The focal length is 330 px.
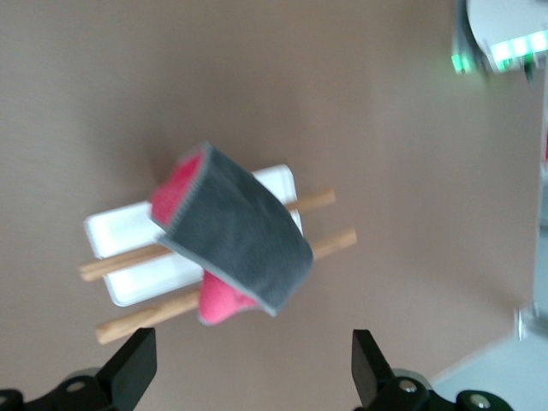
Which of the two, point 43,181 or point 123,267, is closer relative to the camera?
point 123,267

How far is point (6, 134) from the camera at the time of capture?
0.304 meters

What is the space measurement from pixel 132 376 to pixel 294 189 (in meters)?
0.336

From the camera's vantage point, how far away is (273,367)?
18.50 inches

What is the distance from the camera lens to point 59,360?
1.157 feet

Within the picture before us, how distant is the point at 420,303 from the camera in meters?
0.581

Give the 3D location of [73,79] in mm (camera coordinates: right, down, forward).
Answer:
(-197, -126, 319)

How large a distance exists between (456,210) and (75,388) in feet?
2.022

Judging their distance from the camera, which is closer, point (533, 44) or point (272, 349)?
point (272, 349)

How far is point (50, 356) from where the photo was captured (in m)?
0.349

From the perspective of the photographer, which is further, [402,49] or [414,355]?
[414,355]

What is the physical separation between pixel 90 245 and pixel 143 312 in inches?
5.48

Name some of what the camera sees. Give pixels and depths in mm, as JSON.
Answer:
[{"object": "cloth", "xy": [235, 235], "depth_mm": 242}]

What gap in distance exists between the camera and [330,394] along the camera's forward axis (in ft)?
1.720

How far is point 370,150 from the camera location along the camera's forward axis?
1.582ft

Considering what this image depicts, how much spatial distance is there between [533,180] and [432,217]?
0.950ft

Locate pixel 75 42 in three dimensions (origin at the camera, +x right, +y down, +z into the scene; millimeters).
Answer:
(-193, -160, 315)

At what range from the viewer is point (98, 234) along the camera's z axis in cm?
34.6
